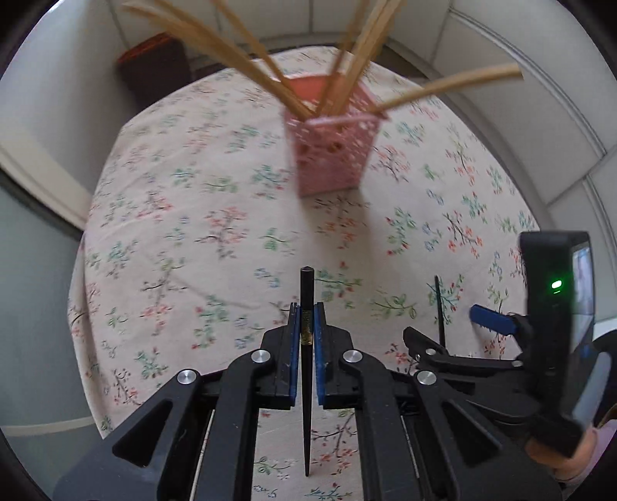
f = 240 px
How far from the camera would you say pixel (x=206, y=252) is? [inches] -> 8.5 inches from the camera.
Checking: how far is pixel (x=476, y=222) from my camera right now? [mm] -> Maybe 233 millimeters.
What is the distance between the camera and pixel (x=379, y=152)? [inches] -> The depth is 10.2 inches.
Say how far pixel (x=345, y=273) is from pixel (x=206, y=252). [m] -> Straight line: 0.133 meters.
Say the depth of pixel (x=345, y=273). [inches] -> 8.3 inches from the camera.
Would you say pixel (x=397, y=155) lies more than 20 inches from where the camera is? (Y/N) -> N.
